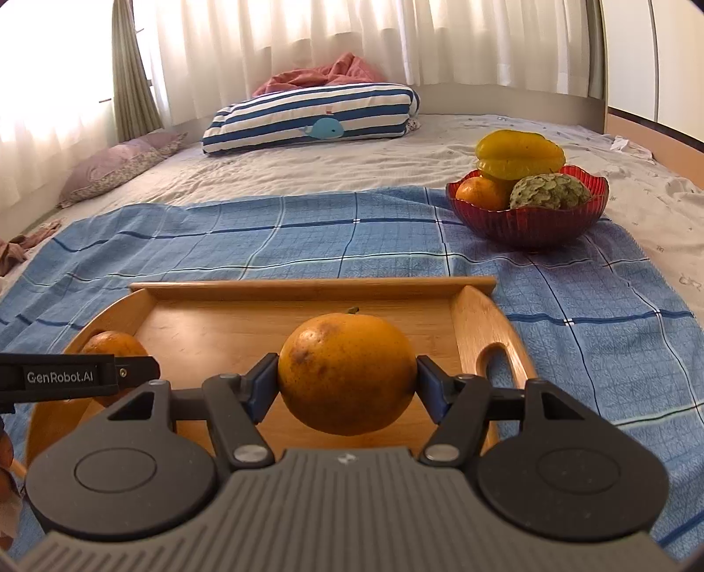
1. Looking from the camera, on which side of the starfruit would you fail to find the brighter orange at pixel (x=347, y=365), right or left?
Right.
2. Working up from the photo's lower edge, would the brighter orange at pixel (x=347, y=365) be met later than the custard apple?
No.
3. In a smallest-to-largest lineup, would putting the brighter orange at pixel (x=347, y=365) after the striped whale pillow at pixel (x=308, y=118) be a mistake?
Yes.
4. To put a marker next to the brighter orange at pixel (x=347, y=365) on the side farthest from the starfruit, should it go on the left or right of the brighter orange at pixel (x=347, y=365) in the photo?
Left.
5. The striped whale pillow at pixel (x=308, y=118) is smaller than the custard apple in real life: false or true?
False.
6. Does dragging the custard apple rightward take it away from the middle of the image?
Yes.
